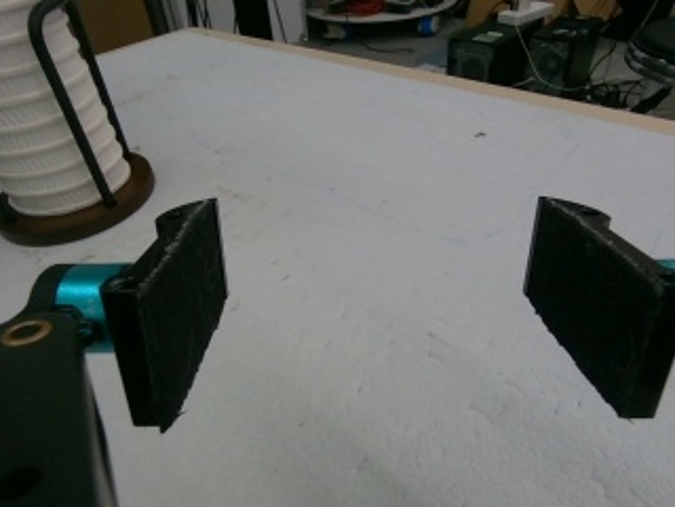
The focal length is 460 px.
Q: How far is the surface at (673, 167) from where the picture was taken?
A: The depth is 30.4 cm.
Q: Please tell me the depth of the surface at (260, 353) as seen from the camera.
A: 21.1 cm or so.
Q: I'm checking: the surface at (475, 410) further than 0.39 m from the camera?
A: No
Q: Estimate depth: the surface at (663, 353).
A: 7.5 cm from the camera.
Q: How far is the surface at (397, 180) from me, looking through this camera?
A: That's 31.5 cm.
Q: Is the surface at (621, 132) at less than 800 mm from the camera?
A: Yes
